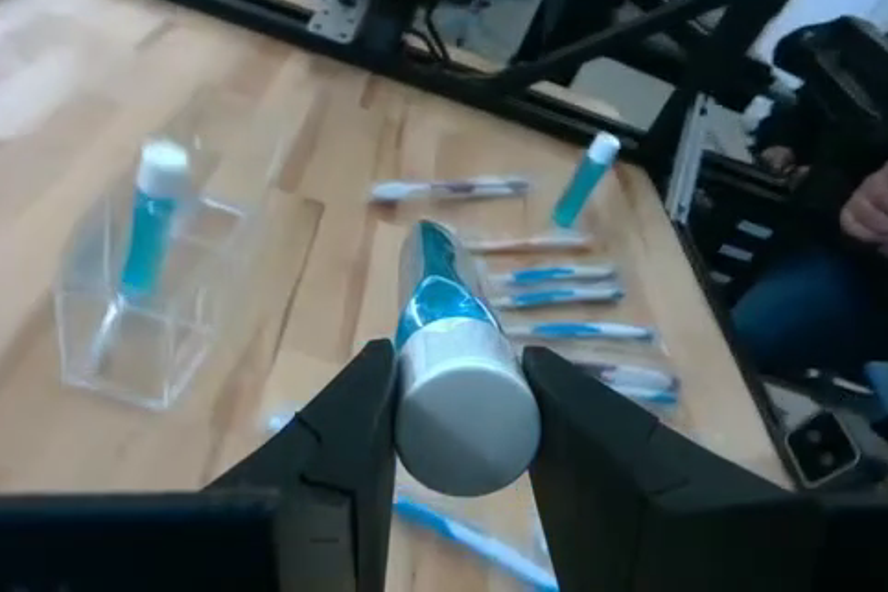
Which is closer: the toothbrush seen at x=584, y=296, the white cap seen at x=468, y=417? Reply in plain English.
For the toothbrush seen at x=584, y=296 versus the white cap seen at x=468, y=417, closer to the camera is the white cap.
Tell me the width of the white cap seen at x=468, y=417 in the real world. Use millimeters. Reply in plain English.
Side to side, the width of the white cap seen at x=468, y=417 is about 21 mm.
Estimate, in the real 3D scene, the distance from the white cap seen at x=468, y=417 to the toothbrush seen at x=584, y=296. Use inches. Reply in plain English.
Straight-line distance, the white cap seen at x=468, y=417 to the toothbrush seen at x=584, y=296: 16.9 in.
